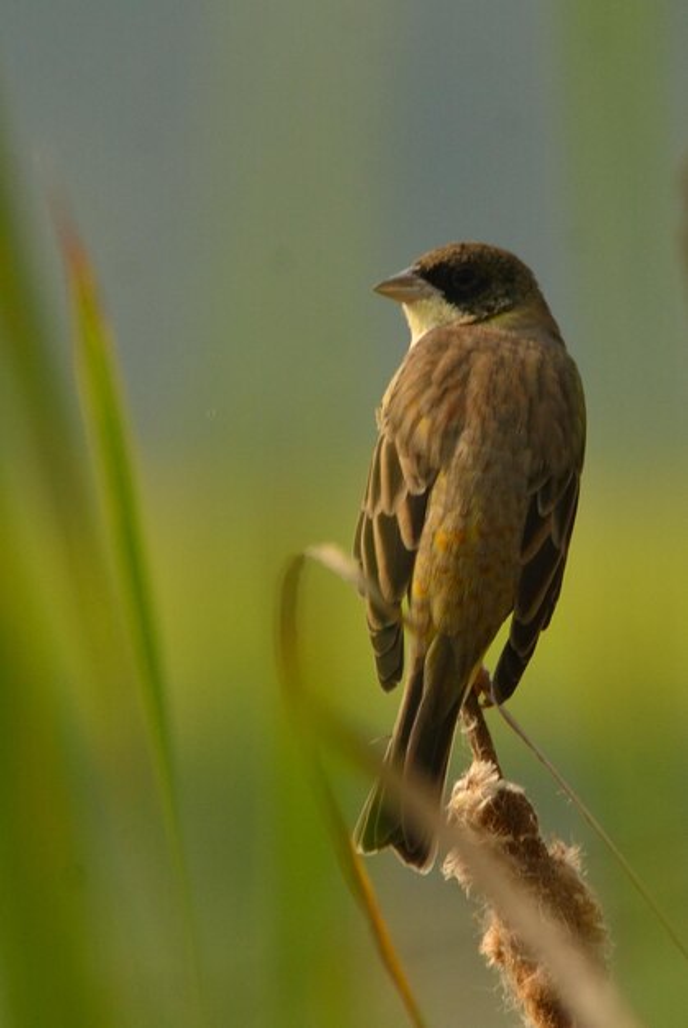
the small brown bird located at (463, 504) physical width: 5.2 cm
the small brown bird located at (463, 504) length: 15.5 cm
lens-to-small brown bird located at (463, 504) distance: 72.4 cm
